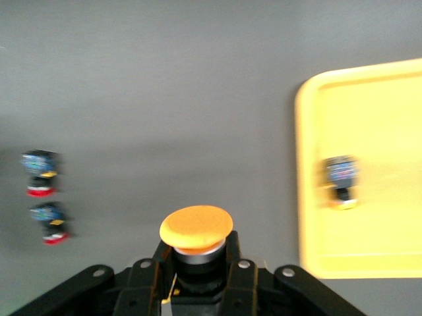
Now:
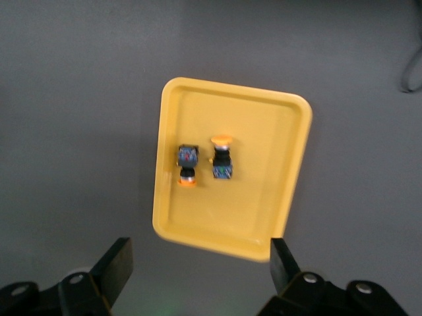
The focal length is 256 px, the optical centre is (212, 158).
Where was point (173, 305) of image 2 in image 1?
out of view
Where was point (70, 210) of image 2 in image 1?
hidden
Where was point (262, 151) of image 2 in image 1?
out of view
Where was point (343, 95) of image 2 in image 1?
out of view
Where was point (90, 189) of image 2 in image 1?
hidden
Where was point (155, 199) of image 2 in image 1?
[304, 236]
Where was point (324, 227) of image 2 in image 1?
out of view
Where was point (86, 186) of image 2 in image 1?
hidden
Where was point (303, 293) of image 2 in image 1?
on the gripper
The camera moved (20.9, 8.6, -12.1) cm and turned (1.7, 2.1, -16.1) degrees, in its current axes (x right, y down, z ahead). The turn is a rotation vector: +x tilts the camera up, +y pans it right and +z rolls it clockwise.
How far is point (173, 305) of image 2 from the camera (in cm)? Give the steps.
In image 1: out of view, so can't triangulate
Estimated depth ≈ 62.9 cm
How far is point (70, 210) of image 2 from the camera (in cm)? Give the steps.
In image 1: hidden, so can't triangulate
Estimated depth ≈ 61.1 cm
